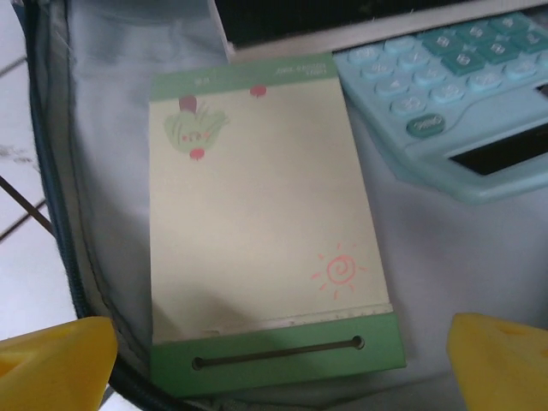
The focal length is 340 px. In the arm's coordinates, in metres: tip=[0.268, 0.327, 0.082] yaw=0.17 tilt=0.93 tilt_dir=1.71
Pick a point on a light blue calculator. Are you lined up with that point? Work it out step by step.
Light blue calculator: at (462, 112)
Where the gripper would land, going straight down: (278, 343)
Error right in the image ≈ 0.088 m
Error up in the image ≈ 0.098 m
Image right, in the arm's axes = (cos(yaw), sin(yaw)) = (cos(0.17), sin(0.17)) = (0.986, 0.169)
Image up, in the arm's axes = (-sin(yaw), cos(yaw)) = (-0.169, 0.986)
Move = error right × image right + error up × image up = 0.088 × (0.986, 0.169) + 0.098 × (-0.169, 0.986) = (0.070, 0.112) m
Goal = tip + move = (0.268, 0.327) + (0.070, 0.112) = (0.338, 0.439) m
Length of the move = √(0.070² + 0.112²) = 0.132 m
Lined up (within 0.02 m)? 0.132 ≥ 0.02, so no
